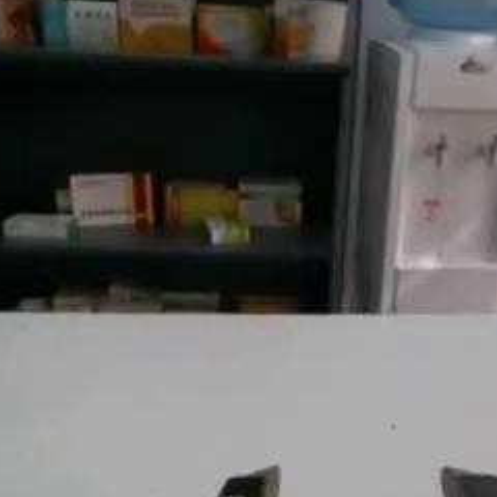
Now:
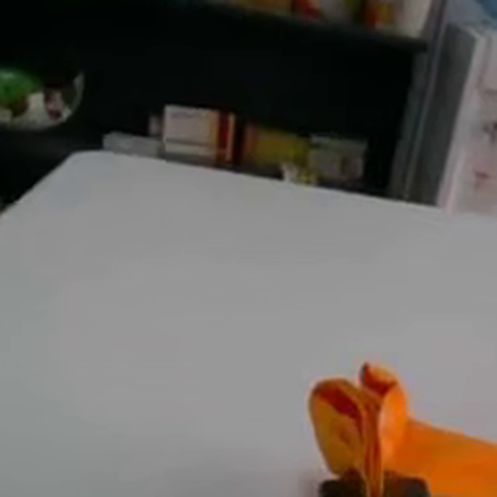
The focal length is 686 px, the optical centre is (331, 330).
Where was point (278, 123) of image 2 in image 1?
[200, 175]
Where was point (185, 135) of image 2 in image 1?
[98, 205]
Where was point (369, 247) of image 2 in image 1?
[226, 426]
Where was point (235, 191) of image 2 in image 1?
[27, 349]
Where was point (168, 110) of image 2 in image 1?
[75, 180]
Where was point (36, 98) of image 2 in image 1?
out of view
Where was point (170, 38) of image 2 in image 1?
[65, 101]
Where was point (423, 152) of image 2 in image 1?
[364, 185]
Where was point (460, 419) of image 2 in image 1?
out of view
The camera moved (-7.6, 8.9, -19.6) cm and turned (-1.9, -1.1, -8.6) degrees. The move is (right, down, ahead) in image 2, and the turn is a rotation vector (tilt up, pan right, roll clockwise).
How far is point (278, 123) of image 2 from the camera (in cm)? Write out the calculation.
Match in image 1: (200, 175)
Lens distortion: small
Without the rotation = (200, 175) rotated by (1.9, 1.1, 8.6) degrees = (239, 134)
Shift in x = 239 - 278 = -39 px
Pixels from centre = 239 - 331 = -92 px
Depth = (focal length · move right - pixels from centre · move ahead) / shift = (686 · (-7.6) - (-92) · (-19.6)) / (-39) = (-5213.6 - 1803.2) / (-39) = -7016.8 / (-39) = 179.9 cm
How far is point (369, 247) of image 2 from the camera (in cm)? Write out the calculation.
Match in image 1: (226, 426)
Lens distortion: small
Without the rotation = (226, 426) rotated by (1.9, 1.1, 8.6) degrees = (228, 387)
Shift in x = 228 - 369 = -141 px
Pixels from centre = 228 - 331 = -103 px
Depth = (focal length · move right - pixels from centre · move ahead) / shift = (686 · (-7.6) - (-103) · (-19.6)) / (-141) = (-5213.6 - 2018.8) / (-141) = -7232.4 / (-141) = 51.3 cm
